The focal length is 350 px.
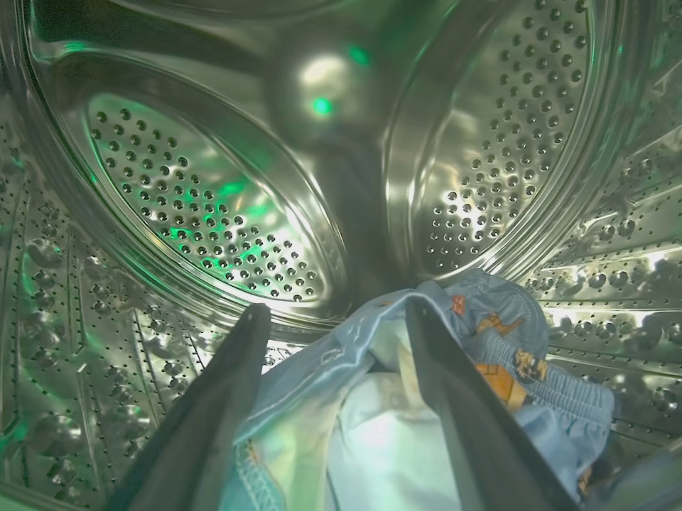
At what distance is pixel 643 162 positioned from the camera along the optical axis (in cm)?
26.4

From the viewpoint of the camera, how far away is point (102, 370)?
0.274m

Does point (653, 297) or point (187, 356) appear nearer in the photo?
point (653, 297)

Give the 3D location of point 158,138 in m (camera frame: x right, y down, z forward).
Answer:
(-0.174, -0.112, 0.327)

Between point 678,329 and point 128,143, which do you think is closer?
point 678,329

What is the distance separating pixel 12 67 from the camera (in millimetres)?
264

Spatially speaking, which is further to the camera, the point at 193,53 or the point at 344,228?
the point at 344,228

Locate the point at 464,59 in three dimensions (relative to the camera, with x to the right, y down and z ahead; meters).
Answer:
(0.102, -0.163, 0.280)

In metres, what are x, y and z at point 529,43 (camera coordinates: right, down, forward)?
(0.160, -0.180, 0.282)

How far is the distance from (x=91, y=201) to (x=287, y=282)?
0.214m

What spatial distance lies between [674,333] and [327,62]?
30.9 centimetres

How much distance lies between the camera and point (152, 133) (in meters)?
0.325

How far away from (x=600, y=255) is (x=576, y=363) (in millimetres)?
94

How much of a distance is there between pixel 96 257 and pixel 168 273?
0.234ft

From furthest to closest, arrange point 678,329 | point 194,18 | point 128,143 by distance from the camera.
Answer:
point 128,143
point 194,18
point 678,329

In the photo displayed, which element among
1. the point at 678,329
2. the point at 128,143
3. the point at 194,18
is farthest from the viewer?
the point at 128,143

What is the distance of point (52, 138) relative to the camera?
1.003 ft

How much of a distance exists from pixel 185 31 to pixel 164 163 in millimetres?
125

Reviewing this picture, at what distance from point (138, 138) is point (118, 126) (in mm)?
19

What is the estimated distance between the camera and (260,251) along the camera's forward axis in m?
0.391

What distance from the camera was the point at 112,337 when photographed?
11.74 inches

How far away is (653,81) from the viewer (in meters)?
0.253

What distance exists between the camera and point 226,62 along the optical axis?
0.917ft
